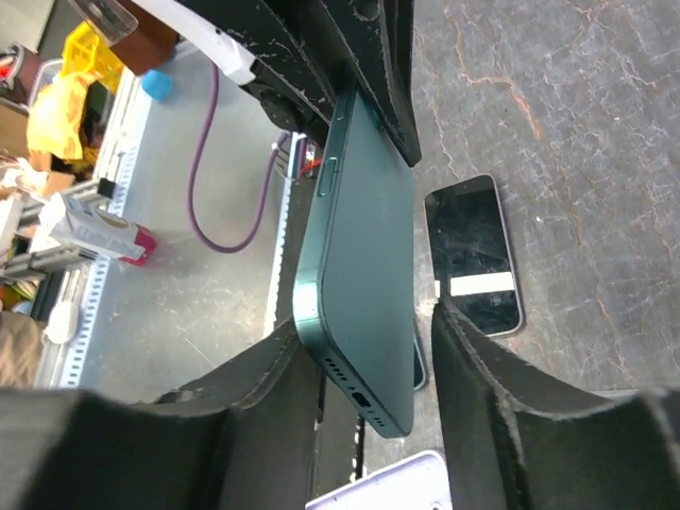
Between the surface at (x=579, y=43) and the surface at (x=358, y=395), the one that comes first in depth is the surface at (x=358, y=395).
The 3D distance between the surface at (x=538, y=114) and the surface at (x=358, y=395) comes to 0.377 meters.
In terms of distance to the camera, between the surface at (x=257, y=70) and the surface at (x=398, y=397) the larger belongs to the surface at (x=257, y=70).
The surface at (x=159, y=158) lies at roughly 0.744 meters from the camera.
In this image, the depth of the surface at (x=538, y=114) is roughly 0.408 meters.
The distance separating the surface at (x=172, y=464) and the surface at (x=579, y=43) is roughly 0.484 meters.
